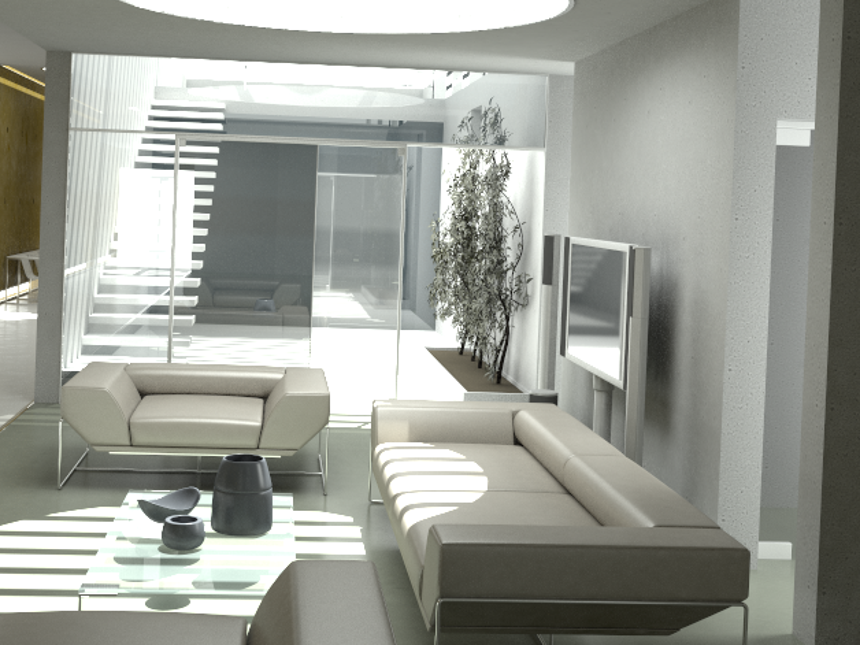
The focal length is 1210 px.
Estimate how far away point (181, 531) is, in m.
4.913
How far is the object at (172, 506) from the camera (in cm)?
534.7
